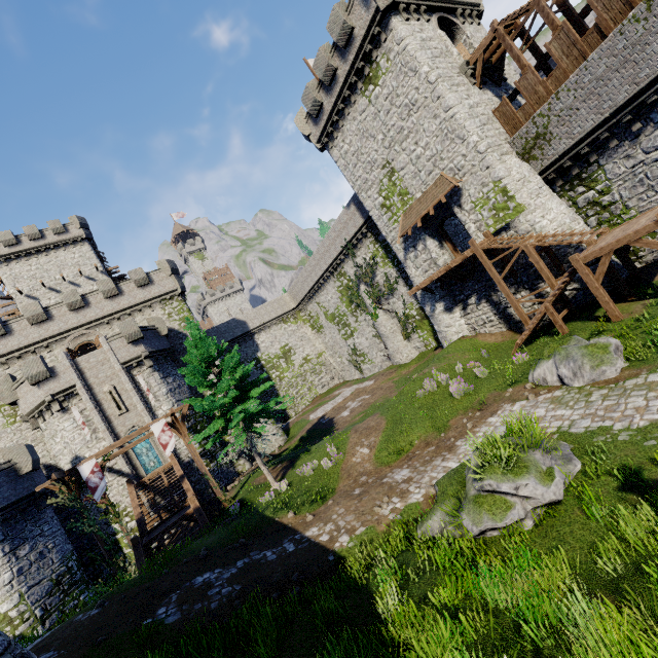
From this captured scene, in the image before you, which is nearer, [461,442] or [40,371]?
[461,442]

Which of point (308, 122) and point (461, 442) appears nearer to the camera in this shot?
point (461, 442)

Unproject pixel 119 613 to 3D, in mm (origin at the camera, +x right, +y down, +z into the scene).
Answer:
(-6280, 8533, 9875)

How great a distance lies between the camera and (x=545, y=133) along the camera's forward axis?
1742 centimetres

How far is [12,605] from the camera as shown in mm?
18781

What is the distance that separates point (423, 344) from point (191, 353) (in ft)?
73.1

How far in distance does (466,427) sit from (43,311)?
35.5 m

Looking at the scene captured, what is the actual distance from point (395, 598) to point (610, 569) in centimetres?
365

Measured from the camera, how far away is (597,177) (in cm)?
1689

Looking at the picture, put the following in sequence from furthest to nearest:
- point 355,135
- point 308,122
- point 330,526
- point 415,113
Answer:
point 308,122 > point 355,135 > point 415,113 > point 330,526

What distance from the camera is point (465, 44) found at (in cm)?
2220

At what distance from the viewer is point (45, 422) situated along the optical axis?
26.1 metres

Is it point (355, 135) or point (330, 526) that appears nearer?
point (330, 526)

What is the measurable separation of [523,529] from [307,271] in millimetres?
37886

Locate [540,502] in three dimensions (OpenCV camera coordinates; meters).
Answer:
(4.53, 3.71, 7.05)

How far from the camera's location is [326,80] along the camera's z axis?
23.2 m

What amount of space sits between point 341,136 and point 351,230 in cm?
913

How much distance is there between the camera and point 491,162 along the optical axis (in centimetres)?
1833

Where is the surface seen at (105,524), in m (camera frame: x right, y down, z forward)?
(-17.23, 15.09, 25.34)

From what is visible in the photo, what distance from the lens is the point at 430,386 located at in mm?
18438

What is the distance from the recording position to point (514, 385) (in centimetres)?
1457

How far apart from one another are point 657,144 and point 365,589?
20.7 meters

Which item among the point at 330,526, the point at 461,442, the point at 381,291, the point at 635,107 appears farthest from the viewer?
the point at 381,291
